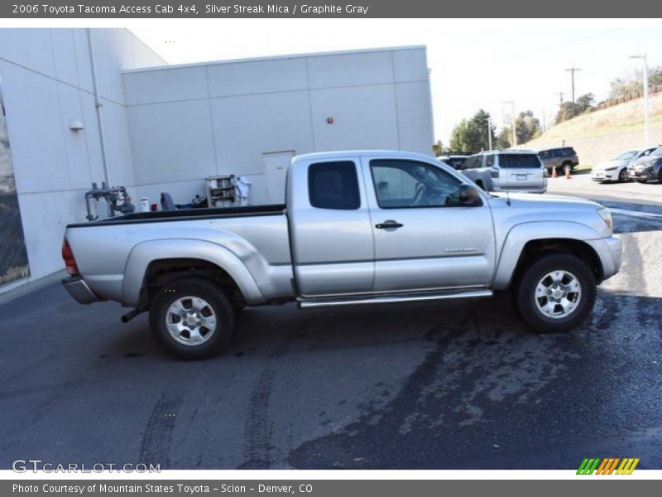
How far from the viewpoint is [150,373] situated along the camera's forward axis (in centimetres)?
577

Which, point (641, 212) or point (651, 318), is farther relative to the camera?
point (641, 212)

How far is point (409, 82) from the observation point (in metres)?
20.5

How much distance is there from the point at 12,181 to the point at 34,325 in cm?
457

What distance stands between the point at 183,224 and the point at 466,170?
18.3m

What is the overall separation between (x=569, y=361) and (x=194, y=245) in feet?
12.1

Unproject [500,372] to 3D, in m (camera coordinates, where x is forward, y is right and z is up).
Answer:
(5.23, 1.50, -1.09)

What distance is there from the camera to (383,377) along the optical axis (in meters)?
5.28

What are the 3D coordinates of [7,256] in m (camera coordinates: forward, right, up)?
(11.22, -6.13, -0.15)

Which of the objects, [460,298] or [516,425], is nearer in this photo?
[516,425]

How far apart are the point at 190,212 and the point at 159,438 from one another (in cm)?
351

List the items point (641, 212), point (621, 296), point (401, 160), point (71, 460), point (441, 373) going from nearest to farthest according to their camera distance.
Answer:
point (71, 460), point (441, 373), point (401, 160), point (621, 296), point (641, 212)

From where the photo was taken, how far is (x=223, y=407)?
191 inches

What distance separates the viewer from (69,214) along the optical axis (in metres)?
14.2

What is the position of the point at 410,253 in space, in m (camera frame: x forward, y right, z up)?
(5.99, 0.80, -0.05)

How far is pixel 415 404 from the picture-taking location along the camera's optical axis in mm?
4660

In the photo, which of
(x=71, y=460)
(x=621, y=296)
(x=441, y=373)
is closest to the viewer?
(x=71, y=460)

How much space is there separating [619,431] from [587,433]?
217 mm

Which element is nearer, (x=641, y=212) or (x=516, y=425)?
(x=516, y=425)

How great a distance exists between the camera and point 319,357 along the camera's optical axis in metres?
5.96

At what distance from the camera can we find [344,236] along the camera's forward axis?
5.92 m

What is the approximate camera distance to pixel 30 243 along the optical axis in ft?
40.0

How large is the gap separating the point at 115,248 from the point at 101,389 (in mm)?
1370
